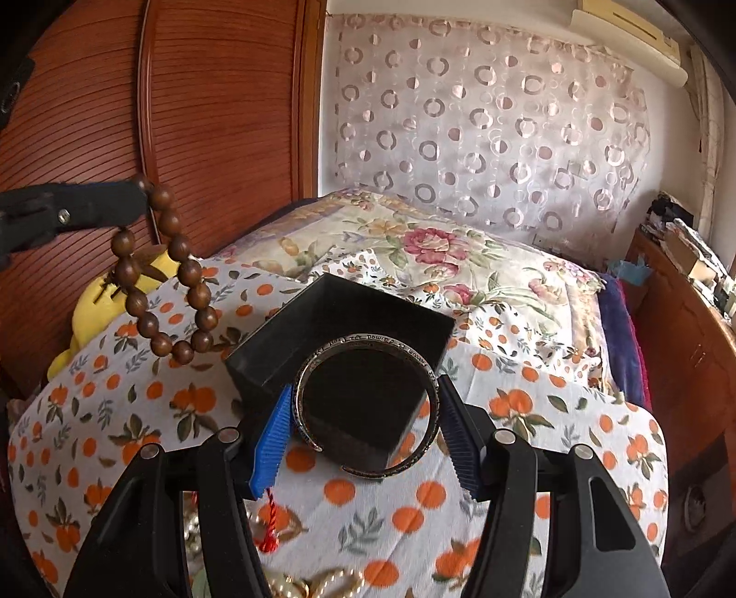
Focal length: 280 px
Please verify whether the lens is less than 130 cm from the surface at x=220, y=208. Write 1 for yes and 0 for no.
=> 1
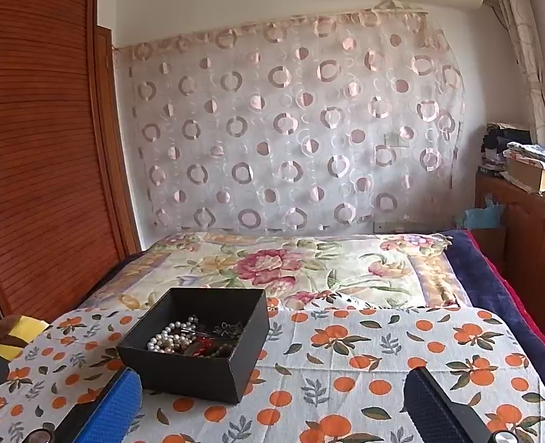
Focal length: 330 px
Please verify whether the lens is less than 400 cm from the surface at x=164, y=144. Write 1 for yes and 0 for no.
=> 1
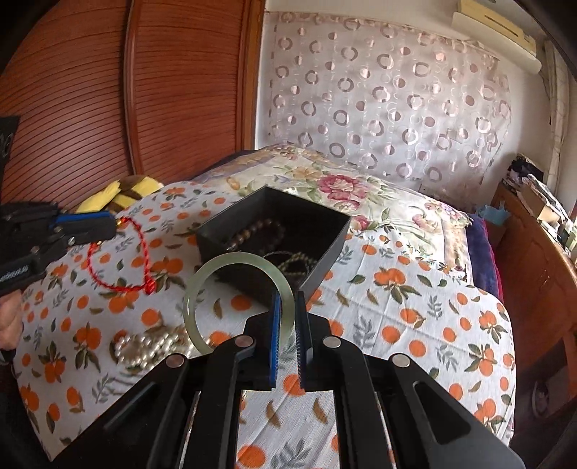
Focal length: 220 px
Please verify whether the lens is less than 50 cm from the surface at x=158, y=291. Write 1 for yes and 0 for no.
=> 1
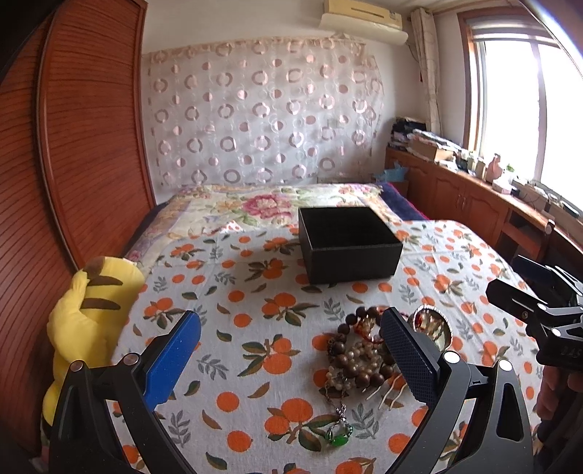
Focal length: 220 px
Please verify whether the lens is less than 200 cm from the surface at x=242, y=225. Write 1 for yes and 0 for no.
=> 1
